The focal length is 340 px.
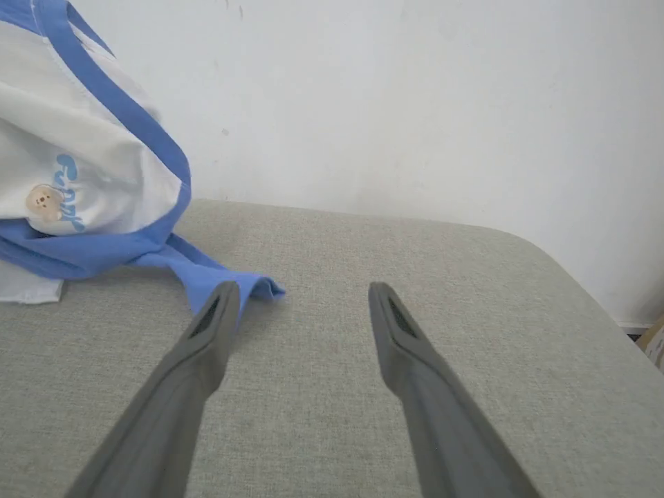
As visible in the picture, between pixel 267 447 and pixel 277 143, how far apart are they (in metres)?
0.427

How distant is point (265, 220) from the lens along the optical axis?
375 millimetres

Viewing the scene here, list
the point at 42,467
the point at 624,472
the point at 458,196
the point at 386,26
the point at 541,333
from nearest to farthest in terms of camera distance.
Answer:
1. the point at 42,467
2. the point at 624,472
3. the point at 541,333
4. the point at 386,26
5. the point at 458,196

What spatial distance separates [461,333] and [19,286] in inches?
12.80

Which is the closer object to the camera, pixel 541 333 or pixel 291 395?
pixel 291 395

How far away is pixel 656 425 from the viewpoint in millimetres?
238

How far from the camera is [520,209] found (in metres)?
0.599

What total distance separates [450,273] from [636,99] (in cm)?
41.8

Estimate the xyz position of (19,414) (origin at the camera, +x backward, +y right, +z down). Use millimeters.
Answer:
(-161, -163, 87)

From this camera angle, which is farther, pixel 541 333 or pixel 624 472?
pixel 541 333

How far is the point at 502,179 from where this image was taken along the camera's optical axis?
56.3 cm

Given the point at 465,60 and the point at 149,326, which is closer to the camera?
the point at 149,326

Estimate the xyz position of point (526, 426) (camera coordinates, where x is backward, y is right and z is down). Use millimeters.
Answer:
(-216, 118, 109)

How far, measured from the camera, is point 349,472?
6.89 inches

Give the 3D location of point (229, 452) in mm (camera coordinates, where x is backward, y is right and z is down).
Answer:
(-171, -52, 104)

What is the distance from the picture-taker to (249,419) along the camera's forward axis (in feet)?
0.608

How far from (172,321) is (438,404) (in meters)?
0.206

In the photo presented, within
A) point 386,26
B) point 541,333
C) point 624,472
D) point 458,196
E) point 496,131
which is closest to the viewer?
point 624,472

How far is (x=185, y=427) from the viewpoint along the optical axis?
0.067 m

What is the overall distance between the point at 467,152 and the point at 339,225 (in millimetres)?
270

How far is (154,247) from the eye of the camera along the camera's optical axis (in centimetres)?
24.2

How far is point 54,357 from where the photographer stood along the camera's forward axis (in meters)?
0.188

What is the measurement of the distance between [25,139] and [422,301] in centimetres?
30.0
